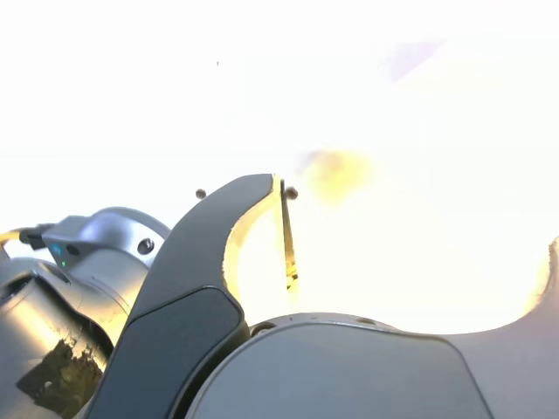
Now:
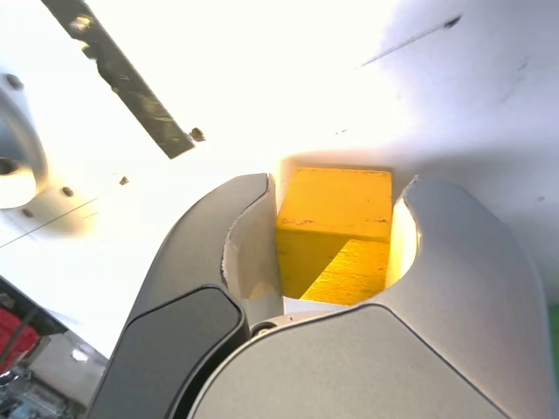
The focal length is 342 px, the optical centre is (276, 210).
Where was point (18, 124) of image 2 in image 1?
hidden
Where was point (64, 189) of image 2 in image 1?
hidden
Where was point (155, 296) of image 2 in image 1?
on the gripper
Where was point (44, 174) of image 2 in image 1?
hidden
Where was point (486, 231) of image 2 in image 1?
out of view
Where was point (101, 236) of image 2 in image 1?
hidden
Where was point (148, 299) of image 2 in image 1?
on the gripper
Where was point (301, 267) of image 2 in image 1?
out of view
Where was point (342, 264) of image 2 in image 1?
out of view
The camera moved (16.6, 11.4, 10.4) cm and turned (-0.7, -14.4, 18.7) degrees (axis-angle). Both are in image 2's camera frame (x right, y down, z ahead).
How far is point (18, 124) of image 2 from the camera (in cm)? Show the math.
In image 1: hidden, so can't triangulate
Depth by eye ≈ 18.5 cm
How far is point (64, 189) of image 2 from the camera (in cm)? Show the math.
In image 1: hidden, so can't triangulate
Depth by eye ≈ 21.8 cm
